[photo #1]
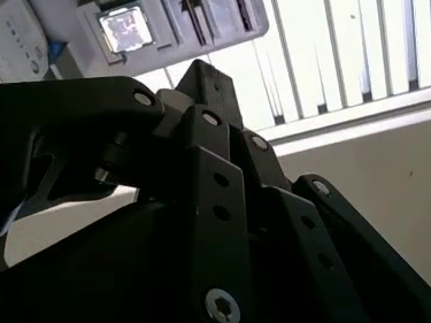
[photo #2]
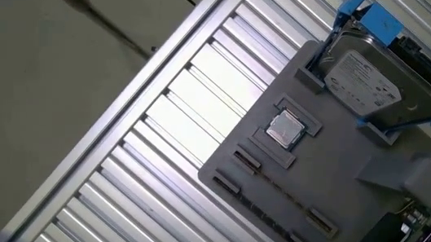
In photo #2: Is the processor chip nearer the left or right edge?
Right.
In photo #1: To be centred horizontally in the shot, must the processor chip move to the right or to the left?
Right.
